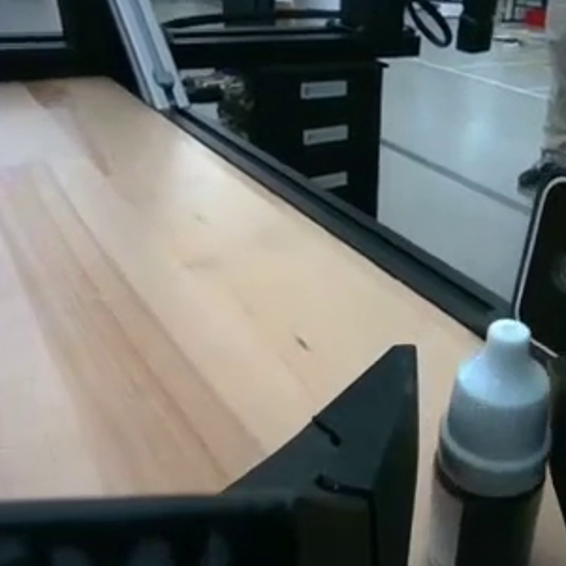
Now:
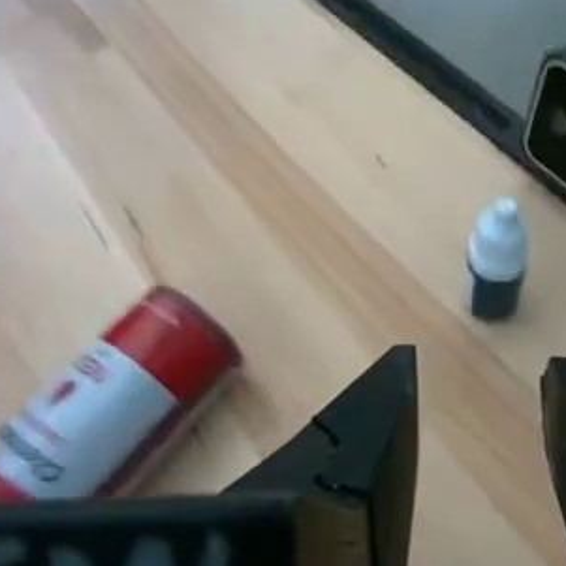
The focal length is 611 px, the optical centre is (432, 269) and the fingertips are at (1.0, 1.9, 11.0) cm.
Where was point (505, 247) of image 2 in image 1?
[508, 415]
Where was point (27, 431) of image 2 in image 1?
out of view
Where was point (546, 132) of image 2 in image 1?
[550, 292]
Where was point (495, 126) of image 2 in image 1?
[474, 311]
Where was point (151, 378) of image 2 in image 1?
out of view
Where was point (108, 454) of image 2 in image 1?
out of view
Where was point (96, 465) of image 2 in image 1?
out of view
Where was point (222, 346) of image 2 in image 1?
out of view
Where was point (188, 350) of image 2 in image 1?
out of view
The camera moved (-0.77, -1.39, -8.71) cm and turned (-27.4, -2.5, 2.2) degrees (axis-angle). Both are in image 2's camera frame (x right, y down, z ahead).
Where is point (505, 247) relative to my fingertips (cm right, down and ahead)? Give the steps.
In image 1: (508, 415)
Lens distortion: small
Corrected for the turn = (508, 415) rotated by (27.4, 2.5, -2.2) degrees = (536, 113)
Shift in y = 113 - 247 = -134 px
Pixels from centre = 113 - 269 = -156 px
Depth = (focal length * move down - pixels from centre * move ahead) / shift = (611 * (-1.39) - (-156) * (-8.71)) / (-134) = (-849.29 - 1358.76) / (-134) = -2208.05 / (-134) = 16.5 cm
Right of the camera = (x - centre x) * depth / focal length = (505 - 432) * 16.5 / 611 = 2.0 cm
Down from the camera = (y - centre y) * depth / focal length = (247 - 269) * 16.5 / 611 = -0.6 cm
Offset = (right, down, depth) - fingertips = (2.0, -0.6, 16.5) - (1.0, 1.9, 11.0) = (1.0, -2.5, 5.5) cm
Would the fingertips close on that exact spot? no
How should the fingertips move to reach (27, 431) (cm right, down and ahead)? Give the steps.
In image 1: out of view, so can't triangulate
Estimated depth ≈ 14.4 cm
Right of the camera ≈ -9.7 cm
Down from the camera ≈ 3.9 cm
Offset = (right, down, depth) - fingertips = (-9.7, 3.9, 14.4) - (1.0, 1.9, 11.0) = (-10.7, 2.0, 3.4) cm
Would the fingertips close on that exact spot? no
